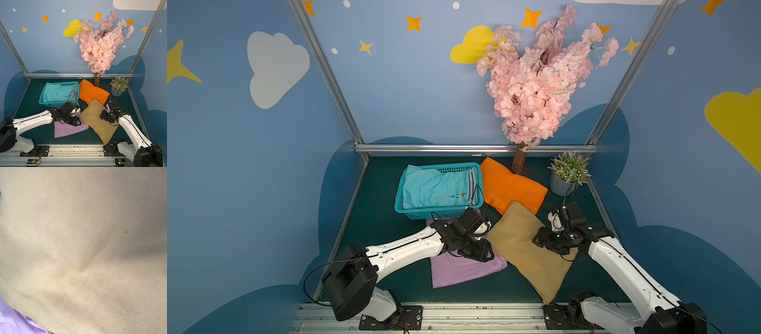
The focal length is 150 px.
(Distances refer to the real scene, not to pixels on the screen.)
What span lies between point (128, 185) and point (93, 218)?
3.8 cm

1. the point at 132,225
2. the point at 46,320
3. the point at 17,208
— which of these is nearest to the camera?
the point at 132,225

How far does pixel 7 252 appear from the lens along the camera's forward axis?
187 mm

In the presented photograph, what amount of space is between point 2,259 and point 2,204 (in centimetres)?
6.1

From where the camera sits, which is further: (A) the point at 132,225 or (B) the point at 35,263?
(B) the point at 35,263

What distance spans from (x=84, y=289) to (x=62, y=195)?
0.089 m

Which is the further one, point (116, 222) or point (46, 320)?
point (46, 320)

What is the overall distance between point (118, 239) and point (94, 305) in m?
0.071

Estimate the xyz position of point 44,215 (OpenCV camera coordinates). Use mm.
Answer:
(-36, -30, 149)

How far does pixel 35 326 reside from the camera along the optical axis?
21.4 centimetres

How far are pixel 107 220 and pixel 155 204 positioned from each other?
4.1 cm

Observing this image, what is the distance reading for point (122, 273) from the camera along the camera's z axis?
5.75 inches

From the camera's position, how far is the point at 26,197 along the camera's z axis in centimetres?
15.2

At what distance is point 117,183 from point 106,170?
0.014 metres

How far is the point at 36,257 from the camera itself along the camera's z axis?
0.166m

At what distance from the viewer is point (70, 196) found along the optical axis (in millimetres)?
137

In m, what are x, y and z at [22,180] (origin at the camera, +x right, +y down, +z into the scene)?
(-0.055, -0.058, 0.149)

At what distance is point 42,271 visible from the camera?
0.168 metres

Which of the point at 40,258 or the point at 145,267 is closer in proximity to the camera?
the point at 145,267

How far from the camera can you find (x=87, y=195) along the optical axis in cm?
13.5

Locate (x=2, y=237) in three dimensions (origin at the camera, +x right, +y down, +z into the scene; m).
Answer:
(-0.093, -0.013, 0.188)

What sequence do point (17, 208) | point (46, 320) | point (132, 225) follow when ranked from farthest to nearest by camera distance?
1. point (46, 320)
2. point (17, 208)
3. point (132, 225)

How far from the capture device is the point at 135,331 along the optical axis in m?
0.145
